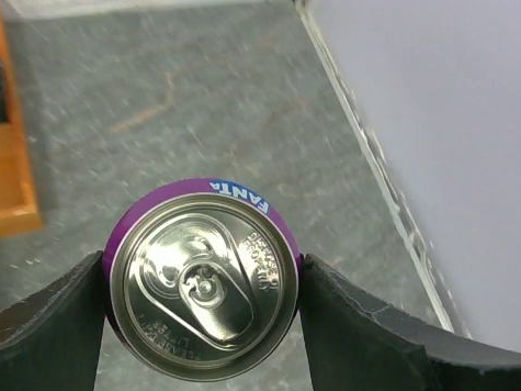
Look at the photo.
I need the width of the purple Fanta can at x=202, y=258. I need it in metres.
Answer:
Around 0.057 m, I'd say.
